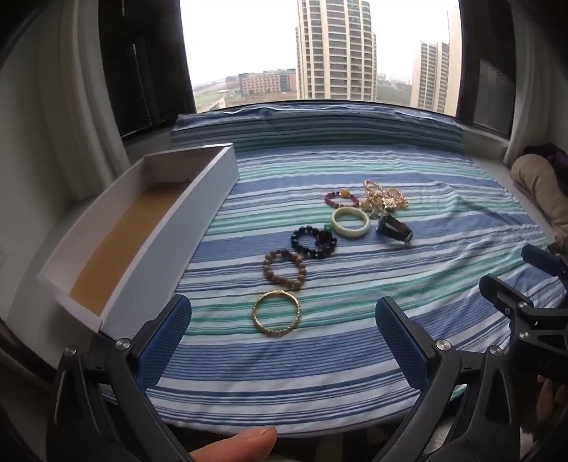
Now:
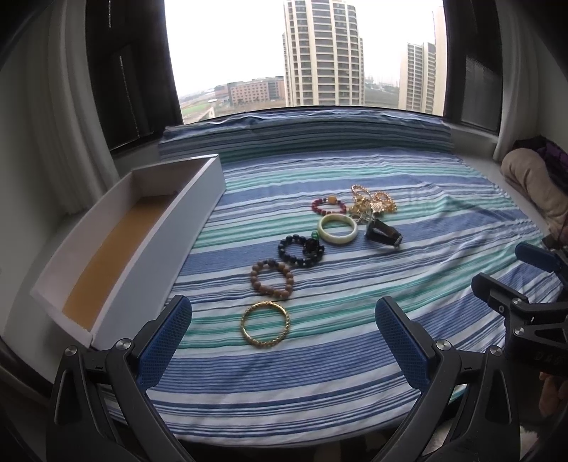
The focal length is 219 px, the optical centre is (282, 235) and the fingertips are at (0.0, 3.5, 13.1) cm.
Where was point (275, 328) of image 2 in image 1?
[287, 318]
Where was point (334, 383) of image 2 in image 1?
[343, 374]
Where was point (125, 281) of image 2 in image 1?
[138, 267]
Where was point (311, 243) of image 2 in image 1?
[324, 235]
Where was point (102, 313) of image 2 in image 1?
[112, 298]
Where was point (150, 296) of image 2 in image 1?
[162, 282]
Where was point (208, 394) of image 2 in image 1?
[217, 382]
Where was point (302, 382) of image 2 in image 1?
[311, 372]
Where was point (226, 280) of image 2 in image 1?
[239, 268]
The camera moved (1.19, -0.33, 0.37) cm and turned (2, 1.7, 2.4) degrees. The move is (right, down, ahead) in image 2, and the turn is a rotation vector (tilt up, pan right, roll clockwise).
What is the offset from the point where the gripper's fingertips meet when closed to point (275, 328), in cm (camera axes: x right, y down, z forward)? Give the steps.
Match in image 1: (287, 318)
Lens distortion: small
Corrected for the turn = (287, 318) rotated by (-2, -1.7, -2.4) degrees = (284, 327)
Disparity in x = 284 - 275 = 9 px, too small to triangulate
Depth: about 27.9 cm
Right of the camera: about -0.9 cm
Down from the camera: about 12.7 cm
From the fingertips = (right, down, depth) - fingertips = (-0.9, 12.7, 27.9) - (0.0, 3.5, 13.1) = (-0.9, 9.2, 14.8) cm
Would closing now pinch that exact spot? no
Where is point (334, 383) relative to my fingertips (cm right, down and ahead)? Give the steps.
Match in image 1: (343, 374)
Lens distortion: too large to triangulate
Depth: about 21.3 cm
Right of the camera: about 6.3 cm
Down from the camera: about 17.8 cm
From the fingertips = (right, down, depth) - fingertips = (6.3, 17.8, 21.3) - (0.0, 3.5, 13.1) = (6.3, 14.3, 8.2) cm
Would closing now pinch that exact spot? no
